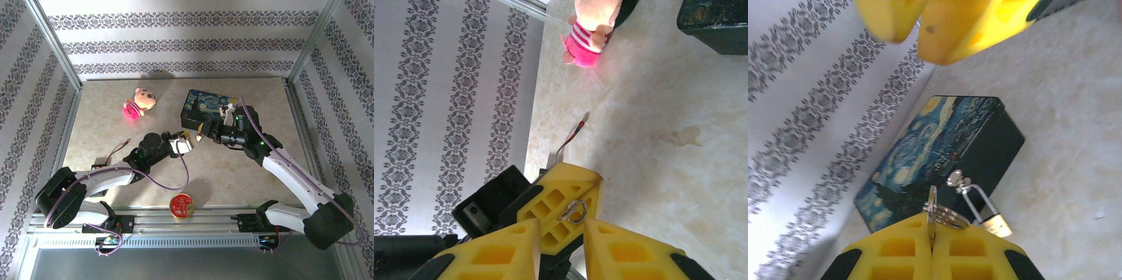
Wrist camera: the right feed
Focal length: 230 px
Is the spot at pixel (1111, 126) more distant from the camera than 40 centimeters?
Nope.
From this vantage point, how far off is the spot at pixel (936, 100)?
Around 41.7 centimeters.
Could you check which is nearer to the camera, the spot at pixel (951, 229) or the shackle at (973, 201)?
The spot at pixel (951, 229).
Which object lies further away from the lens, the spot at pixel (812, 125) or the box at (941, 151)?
The spot at pixel (812, 125).
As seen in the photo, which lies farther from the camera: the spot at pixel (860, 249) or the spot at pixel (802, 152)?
The spot at pixel (802, 152).
